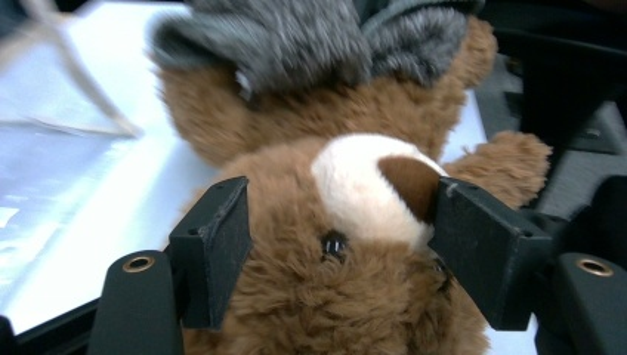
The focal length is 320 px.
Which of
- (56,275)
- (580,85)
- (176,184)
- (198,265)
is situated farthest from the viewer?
(580,85)

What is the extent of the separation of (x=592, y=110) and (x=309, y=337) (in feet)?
1.431

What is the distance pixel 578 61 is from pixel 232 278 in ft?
1.256

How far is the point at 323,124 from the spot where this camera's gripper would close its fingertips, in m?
0.063

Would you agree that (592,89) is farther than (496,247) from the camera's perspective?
Yes

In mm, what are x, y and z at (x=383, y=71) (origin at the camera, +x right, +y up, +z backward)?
(36, 55, -166)

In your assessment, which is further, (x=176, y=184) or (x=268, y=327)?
(x=176, y=184)

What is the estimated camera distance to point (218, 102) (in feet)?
0.582

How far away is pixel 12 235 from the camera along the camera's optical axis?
0.221 m

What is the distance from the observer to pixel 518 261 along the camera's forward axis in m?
0.064

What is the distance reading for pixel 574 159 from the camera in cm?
108.5

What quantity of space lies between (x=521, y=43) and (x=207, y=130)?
0.310 m

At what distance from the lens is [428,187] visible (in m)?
0.094

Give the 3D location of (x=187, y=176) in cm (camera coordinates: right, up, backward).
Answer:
(-9.9, 0.1, -25.1)

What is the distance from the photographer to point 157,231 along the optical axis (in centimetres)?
22.1

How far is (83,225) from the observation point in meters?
0.225

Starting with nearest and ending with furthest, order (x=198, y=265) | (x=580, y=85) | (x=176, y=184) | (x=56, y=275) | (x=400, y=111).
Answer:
(x=198, y=265) → (x=400, y=111) → (x=56, y=275) → (x=176, y=184) → (x=580, y=85)

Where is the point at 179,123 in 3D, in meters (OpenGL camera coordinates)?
(-0.078, 0.032, -0.187)

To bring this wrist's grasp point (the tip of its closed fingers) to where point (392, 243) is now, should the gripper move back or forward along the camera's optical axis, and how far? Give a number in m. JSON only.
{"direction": "back", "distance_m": 0.025}

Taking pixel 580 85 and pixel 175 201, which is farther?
pixel 580 85

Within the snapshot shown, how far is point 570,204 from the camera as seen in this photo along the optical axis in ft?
3.212

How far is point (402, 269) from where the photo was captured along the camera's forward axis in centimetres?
8.7

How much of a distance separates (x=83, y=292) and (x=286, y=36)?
0.632 feet

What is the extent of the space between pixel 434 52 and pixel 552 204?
1.067m

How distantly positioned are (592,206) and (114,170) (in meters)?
0.434

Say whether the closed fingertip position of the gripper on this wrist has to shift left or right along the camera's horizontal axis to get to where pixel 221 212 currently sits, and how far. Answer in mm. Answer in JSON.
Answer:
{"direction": "left", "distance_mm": 30}

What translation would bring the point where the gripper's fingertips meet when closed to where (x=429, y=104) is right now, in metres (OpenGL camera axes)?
(0.052, 0.047, -0.057)
